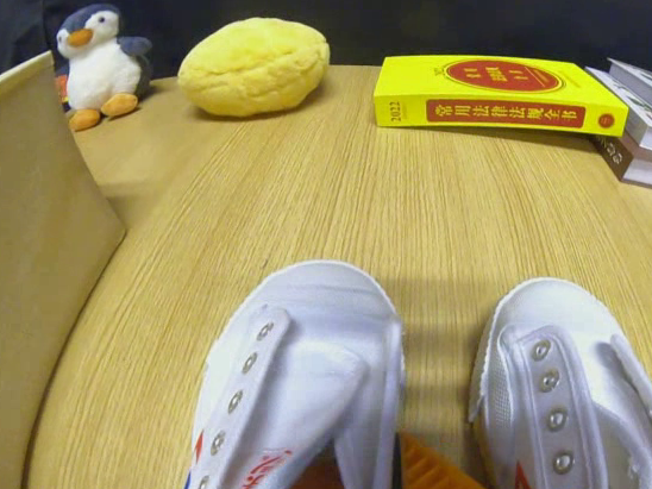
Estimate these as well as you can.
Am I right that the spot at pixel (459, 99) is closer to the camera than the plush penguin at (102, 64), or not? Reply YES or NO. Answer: YES
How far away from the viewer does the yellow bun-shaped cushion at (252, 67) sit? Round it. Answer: About 35 centimetres
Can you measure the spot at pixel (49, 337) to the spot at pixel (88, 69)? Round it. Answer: About 44 centimetres
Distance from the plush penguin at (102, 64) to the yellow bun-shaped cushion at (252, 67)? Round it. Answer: About 26 centimetres
